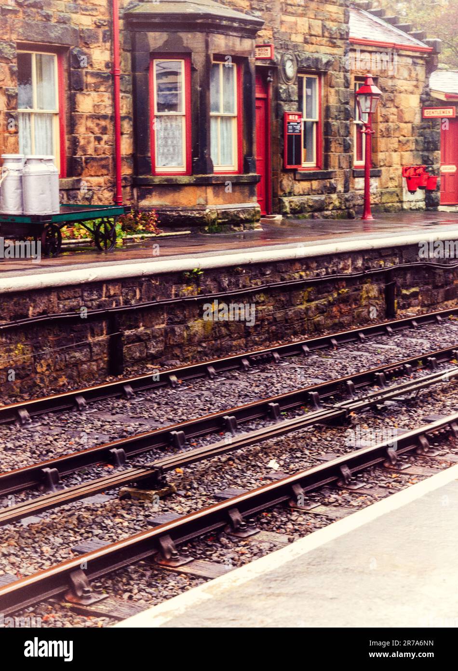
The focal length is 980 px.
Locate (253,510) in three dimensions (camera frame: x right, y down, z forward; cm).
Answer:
(16, 112, 627)

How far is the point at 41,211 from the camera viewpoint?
494 inches

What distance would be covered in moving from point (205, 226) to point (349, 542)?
445 inches

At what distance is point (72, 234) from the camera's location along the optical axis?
1440cm

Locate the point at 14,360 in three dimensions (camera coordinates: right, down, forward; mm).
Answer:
(-2140, 253, 9758)

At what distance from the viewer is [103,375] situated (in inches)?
427

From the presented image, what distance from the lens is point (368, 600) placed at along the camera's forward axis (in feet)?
14.8

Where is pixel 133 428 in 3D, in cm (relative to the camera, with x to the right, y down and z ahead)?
(-83, 81, 856)

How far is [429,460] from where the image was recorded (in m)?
7.59

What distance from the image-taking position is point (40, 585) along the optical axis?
493 cm

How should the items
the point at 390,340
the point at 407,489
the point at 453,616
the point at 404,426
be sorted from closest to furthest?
the point at 453,616 < the point at 407,489 < the point at 404,426 < the point at 390,340

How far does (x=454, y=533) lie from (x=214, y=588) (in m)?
1.51

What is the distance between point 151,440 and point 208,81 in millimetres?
9539

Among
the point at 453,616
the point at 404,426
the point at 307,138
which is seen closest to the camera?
the point at 453,616

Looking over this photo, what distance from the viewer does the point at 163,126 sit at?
16125 millimetres

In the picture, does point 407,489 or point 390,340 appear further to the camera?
point 390,340

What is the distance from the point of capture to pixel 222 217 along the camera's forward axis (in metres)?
16.3

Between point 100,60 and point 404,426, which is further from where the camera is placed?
point 100,60

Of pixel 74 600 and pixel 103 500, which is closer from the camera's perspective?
pixel 74 600

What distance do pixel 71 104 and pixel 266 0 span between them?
18.4 ft

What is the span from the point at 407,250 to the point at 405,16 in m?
33.1

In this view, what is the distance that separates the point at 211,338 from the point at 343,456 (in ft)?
16.8

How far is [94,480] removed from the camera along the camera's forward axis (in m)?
6.89
